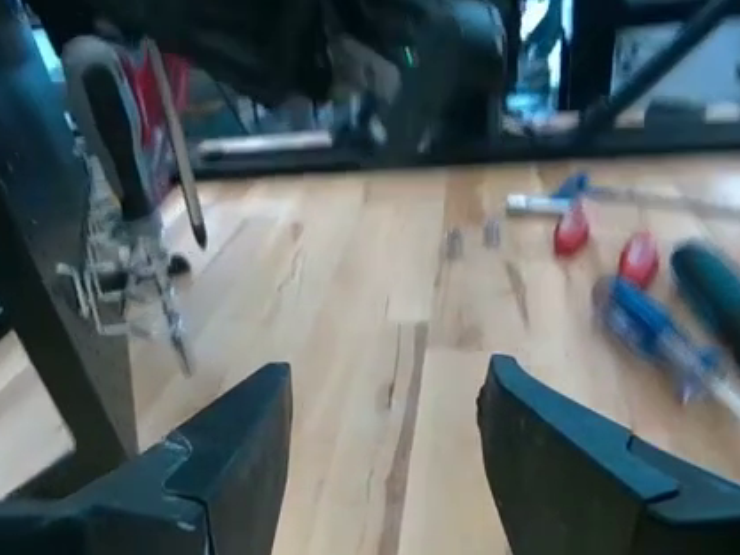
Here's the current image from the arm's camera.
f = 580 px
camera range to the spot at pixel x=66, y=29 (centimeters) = 34.2
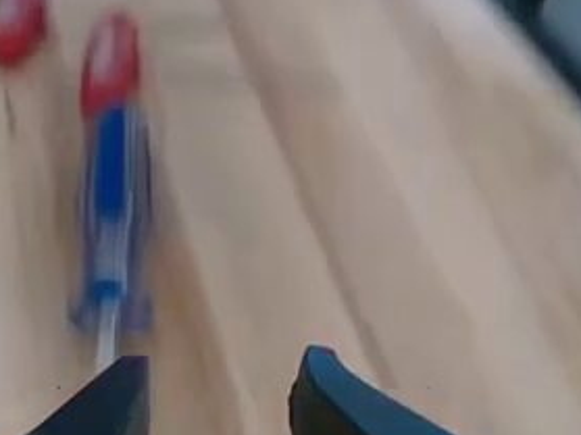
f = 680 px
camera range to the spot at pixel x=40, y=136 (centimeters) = 30.5
